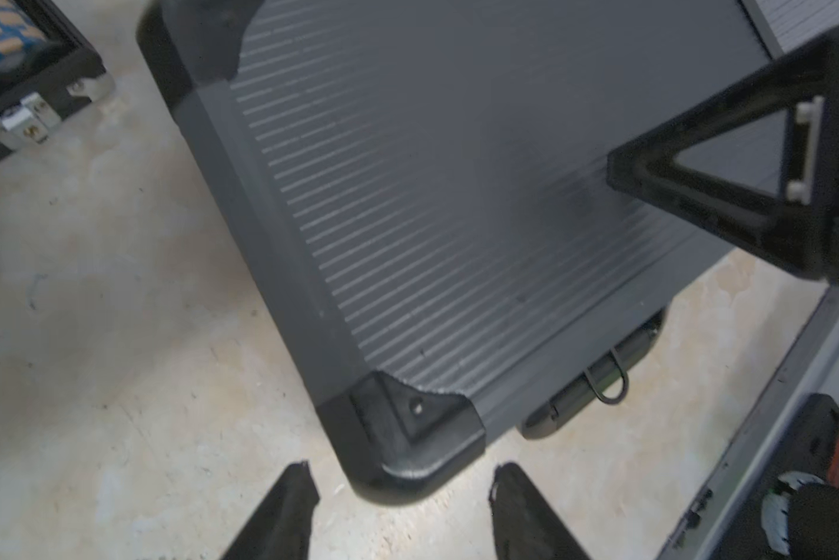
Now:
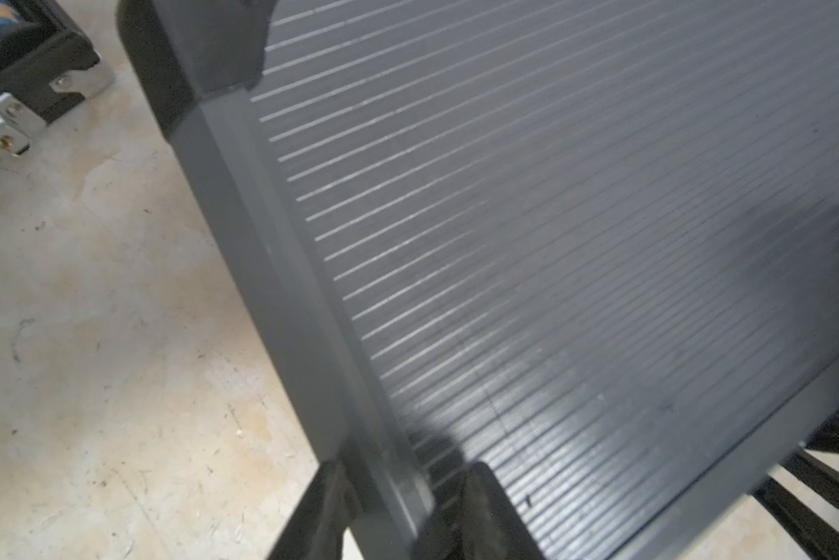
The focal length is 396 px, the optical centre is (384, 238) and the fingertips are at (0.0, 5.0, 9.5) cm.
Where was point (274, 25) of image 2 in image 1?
[245, 40]
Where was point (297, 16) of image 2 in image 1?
[261, 35]
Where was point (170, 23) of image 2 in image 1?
[176, 38]
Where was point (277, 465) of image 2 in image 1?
[249, 393]
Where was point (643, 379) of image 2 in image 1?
[505, 280]
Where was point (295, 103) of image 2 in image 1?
[260, 90]
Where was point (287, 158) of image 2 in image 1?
[255, 125]
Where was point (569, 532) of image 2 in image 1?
[453, 375]
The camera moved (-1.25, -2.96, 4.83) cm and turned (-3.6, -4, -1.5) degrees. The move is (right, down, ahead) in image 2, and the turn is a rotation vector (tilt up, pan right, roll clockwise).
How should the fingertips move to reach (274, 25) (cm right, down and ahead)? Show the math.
Same point in image 1: (245, 40)
Lens distortion: small, but non-square pixels can throw off triangulation
Estimated depth ≈ 9.3 cm
Right of the camera ≈ -2.6 cm
Down from the camera ≈ -4.7 cm
From the fingertips = (right, down, depth) - fingertips = (-2.6, -4.7, 9.3) - (0.0, 5.0, 9.5) = (-2.6, -9.7, -0.2) cm
Would the fingertips close on that exact spot? no
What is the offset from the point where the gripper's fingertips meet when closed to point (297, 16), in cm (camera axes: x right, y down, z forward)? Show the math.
Same point in image 1: (261, 35)
Lens distortion: small, but non-square pixels can throw off triangulation
Estimated depth ≈ 9.5 cm
Right of the camera ≈ -2.1 cm
Down from the camera ≈ -5.0 cm
From the fingertips = (right, down, depth) - fingertips = (-2.1, -5.0, 9.5) - (0.0, 5.0, 9.5) = (-2.1, -10.0, 0.0) cm
Would the fingertips close on that exact spot? no
